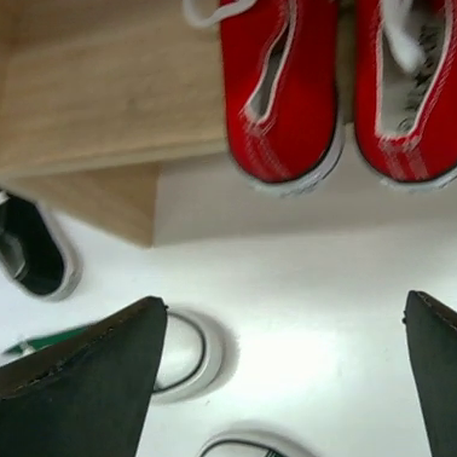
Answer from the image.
Is the direct distance between the red shoe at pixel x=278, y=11 and the gripper's fingertips at most 8 centimeters?
No.

Horizontally in the image, is the shelf board at pixel x=114, y=81 on the left or the right of the red shoe?
Left.

